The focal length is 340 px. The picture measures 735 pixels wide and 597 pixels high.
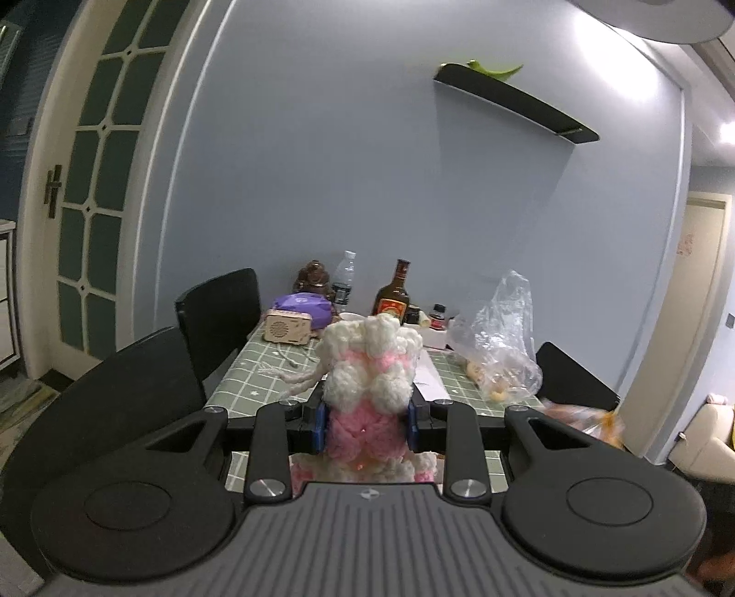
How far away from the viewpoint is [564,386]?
0.850m

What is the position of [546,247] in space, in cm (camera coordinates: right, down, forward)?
(64.5, -20.8, 111.0)

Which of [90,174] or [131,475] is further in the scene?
[90,174]

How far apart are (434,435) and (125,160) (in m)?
1.487

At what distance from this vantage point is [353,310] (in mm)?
1121

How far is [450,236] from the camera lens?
1.079 meters

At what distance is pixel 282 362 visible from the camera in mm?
728

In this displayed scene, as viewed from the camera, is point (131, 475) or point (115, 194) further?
point (115, 194)

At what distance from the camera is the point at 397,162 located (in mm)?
1004

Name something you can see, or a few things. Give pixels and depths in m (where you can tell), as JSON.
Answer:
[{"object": "green checked cloth", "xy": [257, 381], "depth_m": 0.628}, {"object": "wooden box", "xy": [287, 327], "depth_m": 0.809}, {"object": "water bottle", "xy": [343, 275]}, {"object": "brown liquor bottle", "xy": [393, 294], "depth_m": 0.940}, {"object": "purple bag", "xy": [303, 305], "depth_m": 0.860}]

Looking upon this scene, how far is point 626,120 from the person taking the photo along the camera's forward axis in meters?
0.975

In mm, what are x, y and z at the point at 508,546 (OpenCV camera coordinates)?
(24, 41, 44)

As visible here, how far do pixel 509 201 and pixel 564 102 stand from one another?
19.42 inches

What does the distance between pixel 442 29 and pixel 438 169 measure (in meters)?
0.535

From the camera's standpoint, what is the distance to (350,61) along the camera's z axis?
89.8 cm

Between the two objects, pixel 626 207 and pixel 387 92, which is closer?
pixel 387 92

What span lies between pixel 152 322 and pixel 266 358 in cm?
68.5

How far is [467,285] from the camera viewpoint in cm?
112.7
